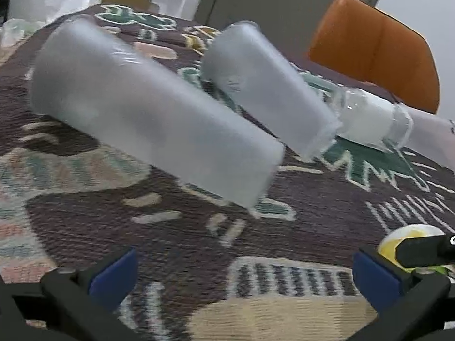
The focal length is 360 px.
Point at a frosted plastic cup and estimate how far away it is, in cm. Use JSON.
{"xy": [90, 81], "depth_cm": 22.2}
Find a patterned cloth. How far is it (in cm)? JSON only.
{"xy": [7, 189], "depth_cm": 18.8}
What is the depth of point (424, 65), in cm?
93.7
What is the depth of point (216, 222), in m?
0.244
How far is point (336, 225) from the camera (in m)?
0.296
